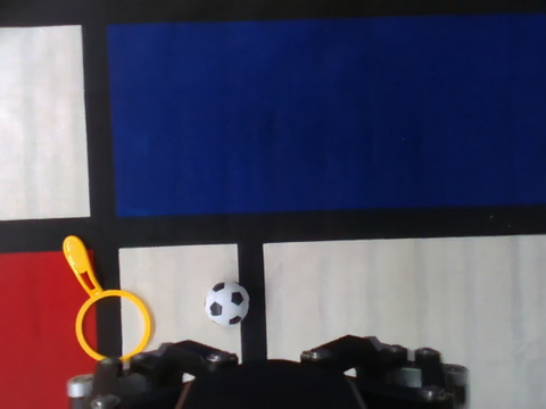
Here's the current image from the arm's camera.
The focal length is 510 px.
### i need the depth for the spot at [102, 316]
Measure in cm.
42.1

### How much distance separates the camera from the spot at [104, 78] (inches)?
16.5

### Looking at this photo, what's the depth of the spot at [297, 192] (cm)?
42.1

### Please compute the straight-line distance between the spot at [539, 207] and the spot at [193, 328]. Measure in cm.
30.1

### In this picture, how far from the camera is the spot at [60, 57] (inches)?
16.5

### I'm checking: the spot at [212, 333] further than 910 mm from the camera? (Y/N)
N

